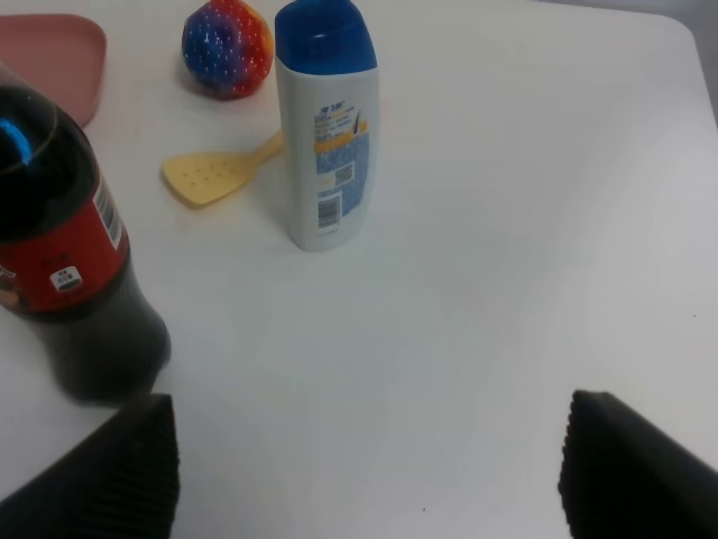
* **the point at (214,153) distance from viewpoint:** 493 mm
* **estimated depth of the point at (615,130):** 541 mm
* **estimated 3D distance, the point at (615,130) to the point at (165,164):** 344 mm
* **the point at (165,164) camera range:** 481 mm
